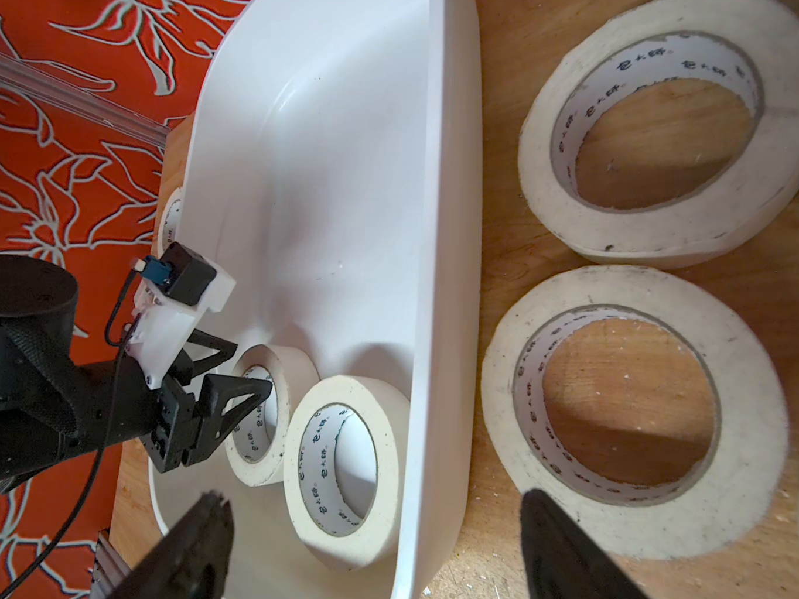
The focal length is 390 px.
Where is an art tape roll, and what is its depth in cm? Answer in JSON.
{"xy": [725, 37], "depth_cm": 16.8}
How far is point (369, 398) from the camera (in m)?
0.266
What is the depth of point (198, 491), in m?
0.369
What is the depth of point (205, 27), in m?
0.566
